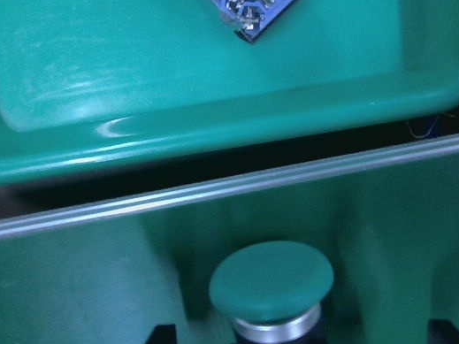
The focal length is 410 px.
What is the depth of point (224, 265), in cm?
14.1
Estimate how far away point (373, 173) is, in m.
0.140
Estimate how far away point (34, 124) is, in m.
0.199
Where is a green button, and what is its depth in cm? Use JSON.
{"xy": [268, 282], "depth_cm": 13.1}
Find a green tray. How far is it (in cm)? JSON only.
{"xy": [114, 67], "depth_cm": 19.5}
